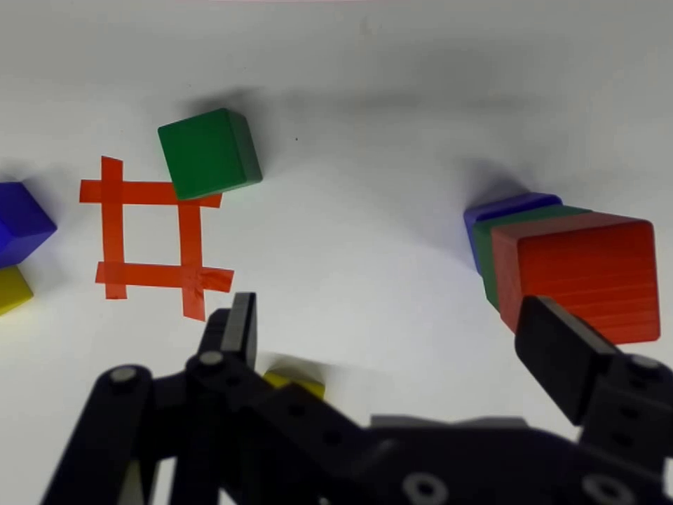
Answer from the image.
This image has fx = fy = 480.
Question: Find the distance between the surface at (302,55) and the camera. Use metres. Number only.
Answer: 0.339

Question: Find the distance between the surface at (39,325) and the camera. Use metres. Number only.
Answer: 0.390

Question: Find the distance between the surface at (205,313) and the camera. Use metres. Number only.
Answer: 0.376

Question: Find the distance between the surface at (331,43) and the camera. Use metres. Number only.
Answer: 0.336

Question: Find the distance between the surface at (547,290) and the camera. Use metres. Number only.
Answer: 0.206

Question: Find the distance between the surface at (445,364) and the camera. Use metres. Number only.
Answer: 0.369

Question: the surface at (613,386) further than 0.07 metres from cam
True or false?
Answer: true

